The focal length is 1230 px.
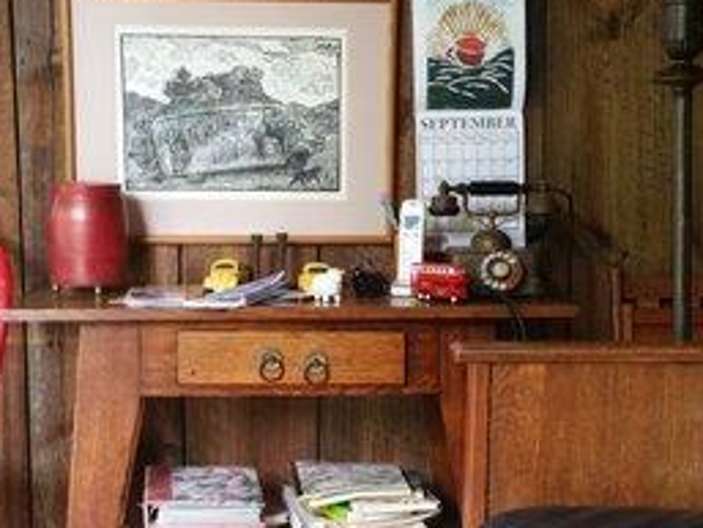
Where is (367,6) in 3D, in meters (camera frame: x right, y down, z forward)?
(0.03, -0.48, 2.29)

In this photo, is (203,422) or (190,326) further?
(203,422)

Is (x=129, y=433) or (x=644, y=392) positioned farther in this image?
(x=129, y=433)

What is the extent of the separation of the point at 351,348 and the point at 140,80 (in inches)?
26.9

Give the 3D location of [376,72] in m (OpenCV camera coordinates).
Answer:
(0.05, -0.36, 2.31)

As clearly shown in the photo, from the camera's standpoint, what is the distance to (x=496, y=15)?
2.31 meters

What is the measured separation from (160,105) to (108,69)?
0.11 metres

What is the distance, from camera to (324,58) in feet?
7.55

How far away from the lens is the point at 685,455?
167 cm

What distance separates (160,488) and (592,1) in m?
1.21

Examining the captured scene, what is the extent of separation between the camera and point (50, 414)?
233 centimetres

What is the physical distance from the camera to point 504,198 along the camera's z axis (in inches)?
91.8

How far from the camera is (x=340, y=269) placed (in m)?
2.29

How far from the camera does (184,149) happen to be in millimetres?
2296

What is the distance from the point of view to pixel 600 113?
7.80 feet

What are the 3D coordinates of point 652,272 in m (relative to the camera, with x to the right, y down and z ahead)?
(0.59, 0.02, 2.42)

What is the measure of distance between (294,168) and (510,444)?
0.87m

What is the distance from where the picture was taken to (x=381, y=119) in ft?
7.61

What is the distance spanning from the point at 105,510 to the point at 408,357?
549mm

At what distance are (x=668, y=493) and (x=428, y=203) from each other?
77cm

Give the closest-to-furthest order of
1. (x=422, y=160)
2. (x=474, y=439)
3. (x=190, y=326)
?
(x=474, y=439), (x=190, y=326), (x=422, y=160)

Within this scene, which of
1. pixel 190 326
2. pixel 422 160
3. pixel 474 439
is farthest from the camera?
pixel 422 160
